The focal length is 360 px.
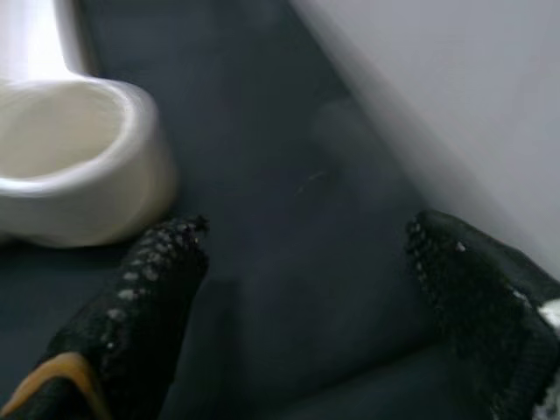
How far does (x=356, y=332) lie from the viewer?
10.0 centimetres

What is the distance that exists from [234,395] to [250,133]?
0.343 feet

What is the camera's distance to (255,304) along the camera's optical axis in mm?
107

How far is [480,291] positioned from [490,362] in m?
0.013

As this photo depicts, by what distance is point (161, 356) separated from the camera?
0.226 ft

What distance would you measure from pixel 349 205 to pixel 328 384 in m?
0.060

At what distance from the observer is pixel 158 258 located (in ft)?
0.242

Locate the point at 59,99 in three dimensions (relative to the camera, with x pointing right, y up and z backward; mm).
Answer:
(-72, 34, -113)

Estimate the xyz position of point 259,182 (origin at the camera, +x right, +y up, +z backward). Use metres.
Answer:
(-0.008, 0.009, -0.137)

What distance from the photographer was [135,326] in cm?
6.0

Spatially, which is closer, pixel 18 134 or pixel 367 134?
pixel 18 134

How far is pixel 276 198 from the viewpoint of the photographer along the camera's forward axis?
132 millimetres

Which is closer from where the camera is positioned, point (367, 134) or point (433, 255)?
point (433, 255)

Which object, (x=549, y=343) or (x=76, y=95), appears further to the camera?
(x=76, y=95)

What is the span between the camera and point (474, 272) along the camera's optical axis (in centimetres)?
7.1

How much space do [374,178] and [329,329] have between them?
6.4cm

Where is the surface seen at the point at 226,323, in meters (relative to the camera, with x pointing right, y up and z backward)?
(-0.015, -0.035, -0.102)

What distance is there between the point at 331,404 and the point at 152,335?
2.15 inches

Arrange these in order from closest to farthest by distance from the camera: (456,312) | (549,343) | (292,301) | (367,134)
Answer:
(549,343)
(456,312)
(292,301)
(367,134)

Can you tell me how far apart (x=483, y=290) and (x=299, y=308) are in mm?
53

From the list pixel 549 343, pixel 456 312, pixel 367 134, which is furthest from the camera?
pixel 367 134

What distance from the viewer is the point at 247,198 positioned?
0.131m

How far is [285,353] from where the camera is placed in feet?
0.326
